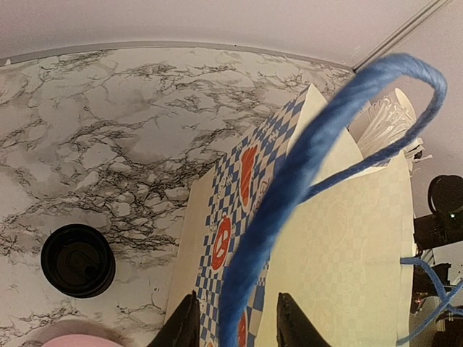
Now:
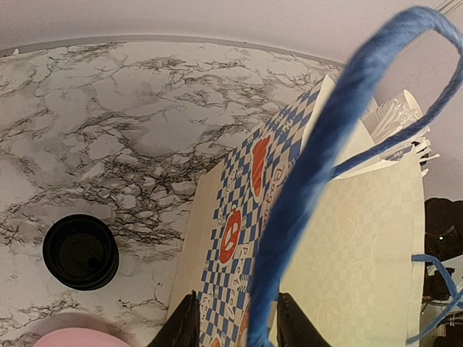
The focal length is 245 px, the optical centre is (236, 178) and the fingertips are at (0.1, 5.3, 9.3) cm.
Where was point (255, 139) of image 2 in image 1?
[244, 147]
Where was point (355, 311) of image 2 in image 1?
[347, 313]
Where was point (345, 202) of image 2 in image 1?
[335, 205]
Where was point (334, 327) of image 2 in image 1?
[328, 328]
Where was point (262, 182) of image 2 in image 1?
[250, 192]
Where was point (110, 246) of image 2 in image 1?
[106, 254]
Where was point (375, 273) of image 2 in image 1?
[365, 276]
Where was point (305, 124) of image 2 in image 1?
[289, 137]
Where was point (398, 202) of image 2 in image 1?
[386, 204]
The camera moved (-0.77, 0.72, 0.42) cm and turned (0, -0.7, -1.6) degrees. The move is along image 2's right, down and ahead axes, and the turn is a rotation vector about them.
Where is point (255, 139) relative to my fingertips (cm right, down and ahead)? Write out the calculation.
Same point in image 1: (244, 147)
Lens distortion: small
Corrected for the turn = (244, 147) rotated by (0, 0.7, 1.6) degrees = (248, 147)
Disparity in y = 147 - 139 = 8 px, too small to triangulate
Estimated depth ≈ 21.3 cm
Right of the camera = (x - centre x) * depth / focal length = (255 - 236) * 21.3 / 245 = 1.7 cm
Down from the camera = (y - centre y) * depth / focal length = (139 - 178) * 21.3 / 245 = -3.4 cm
From the fingertips = (right, down, depth) - fingertips = (1.7, -3.4, 21.3) - (0.1, 5.3, 9.3) = (1.6, -8.7, 12.0) cm
If I closed now, would that point be between the fingertips? no
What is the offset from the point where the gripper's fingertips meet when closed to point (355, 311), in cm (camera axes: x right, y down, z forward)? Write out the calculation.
Same point in image 1: (347, 313)
Lens distortion: too large to triangulate
Estimated depth ≈ 19.3 cm
Right of the camera ≈ 11.6 cm
Down from the camera ≈ 12.9 cm
From the fingertips = (right, down, depth) - fingertips = (11.6, 12.9, 19.3) - (0.1, 5.3, 9.3) = (11.5, 7.6, 10.0) cm
If I closed now, would that point be between the fingertips? no
